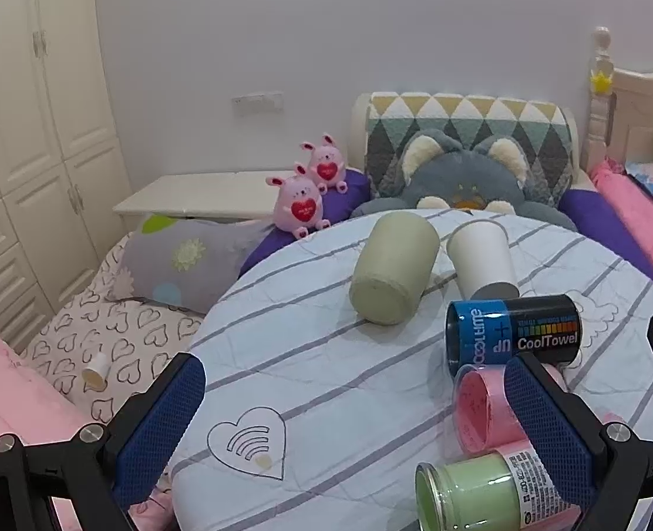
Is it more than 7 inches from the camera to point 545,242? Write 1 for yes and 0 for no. 1
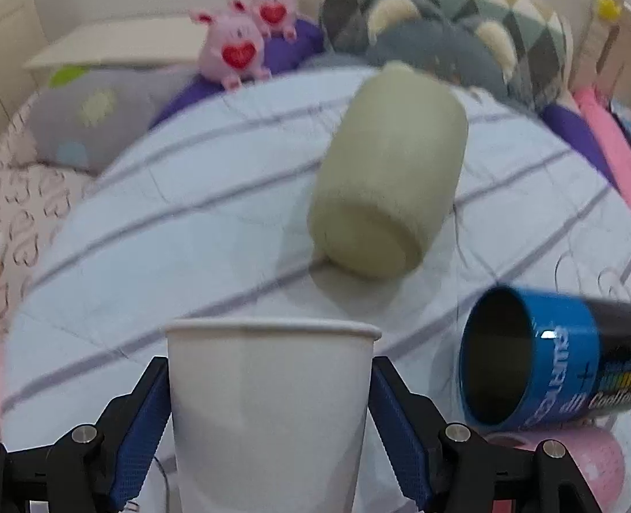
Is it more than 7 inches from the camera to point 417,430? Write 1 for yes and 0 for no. 0
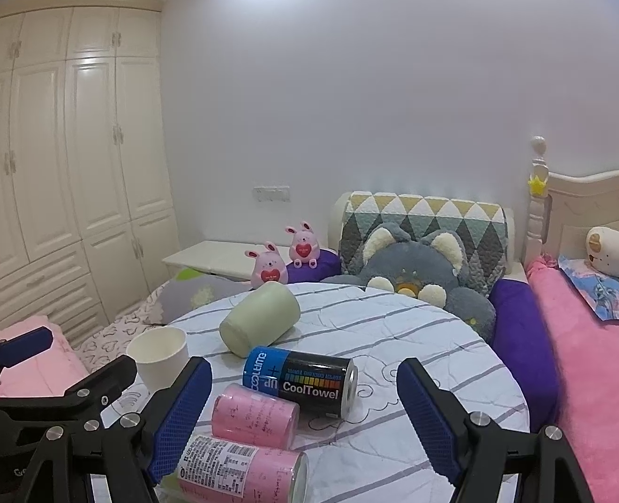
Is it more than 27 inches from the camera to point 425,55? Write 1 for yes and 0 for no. 1
